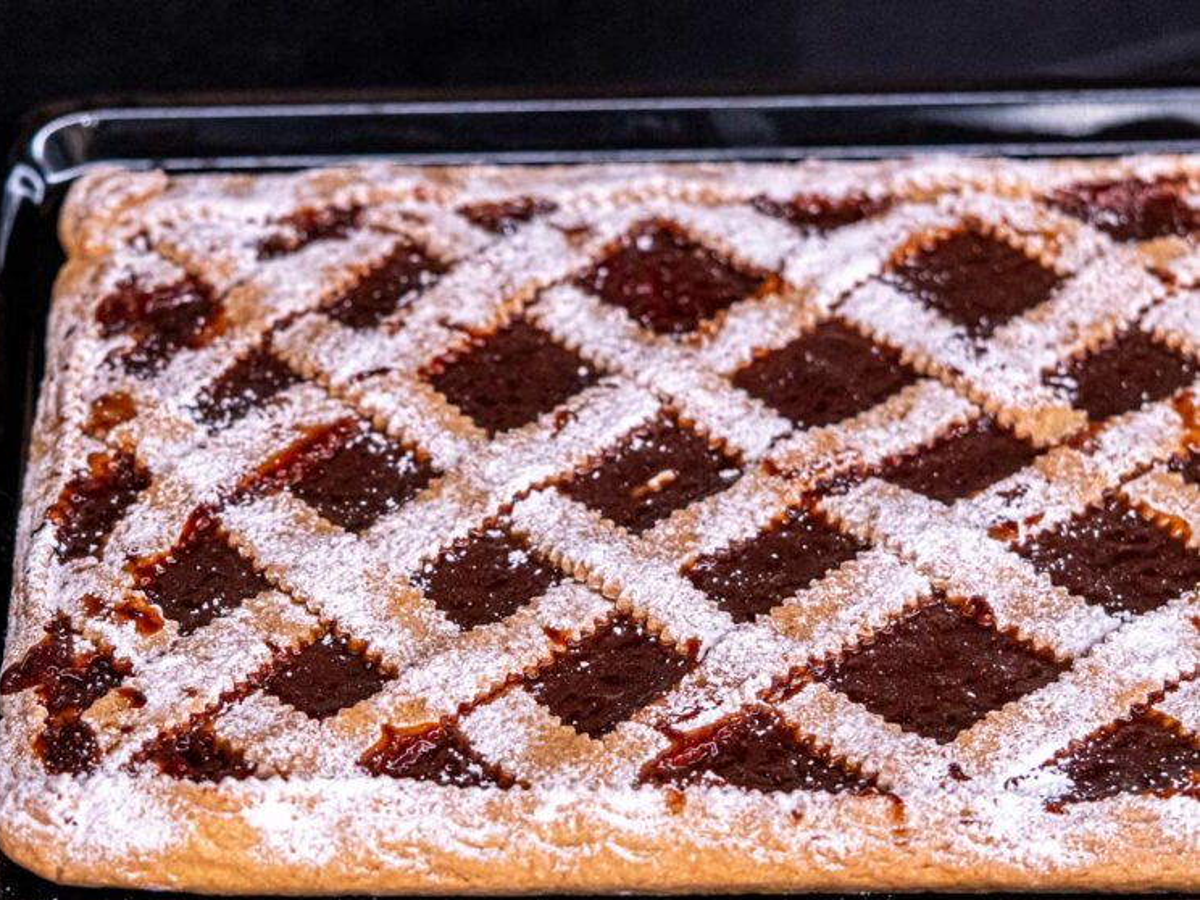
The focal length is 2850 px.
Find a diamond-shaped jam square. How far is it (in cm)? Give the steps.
Location: (941, 671)
Edge pixels: (815, 675), (1063, 665)
Apparent size = sqrt((1063 - 815)^2 + (675 - 665)^2) = 248 px
Actual size ≈ 6.3 cm
Depth = focal length * actual size / apparent size = 2850 * 6.3 / 248 = 72.4 cm
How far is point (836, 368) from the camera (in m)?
0.806
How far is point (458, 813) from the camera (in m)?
0.687
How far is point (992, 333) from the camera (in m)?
0.814
